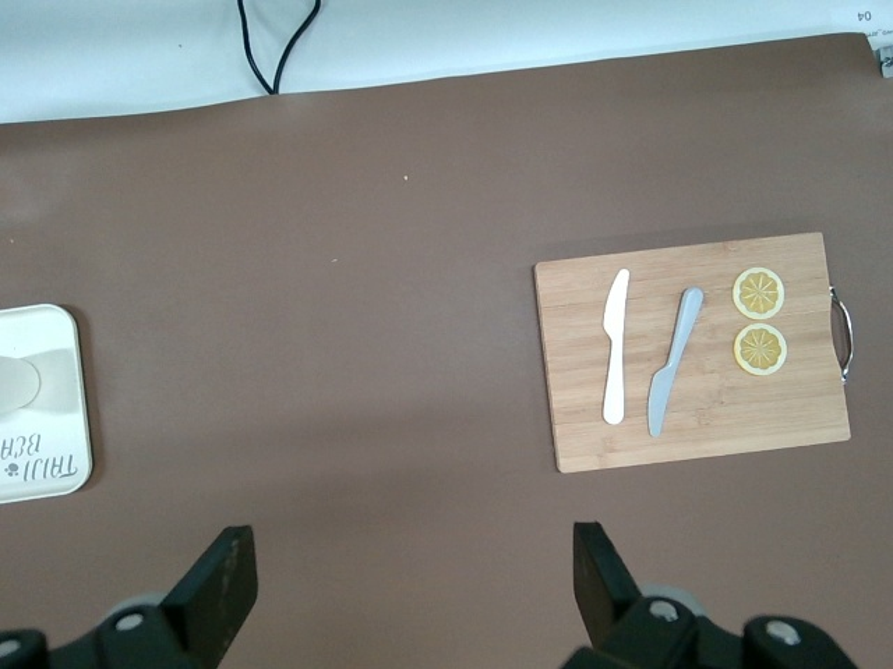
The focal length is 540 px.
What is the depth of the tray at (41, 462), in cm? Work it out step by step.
True size ≈ 22.2 cm
Edges: (46, 304), (46, 496)
Size in pixels = 496 − 304 = 192 px
Depth = focal length × true size ÷ size in pixels = 540 × 22.2 ÷ 192 = 62.4 cm
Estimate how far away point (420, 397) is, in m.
0.62
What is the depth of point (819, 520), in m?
0.61
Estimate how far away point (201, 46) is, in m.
0.64
